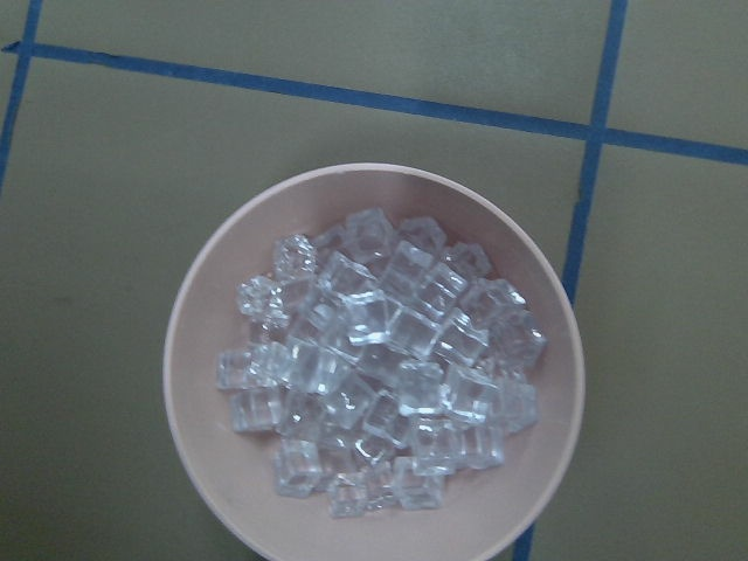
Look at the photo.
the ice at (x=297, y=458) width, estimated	2.6 centimetres
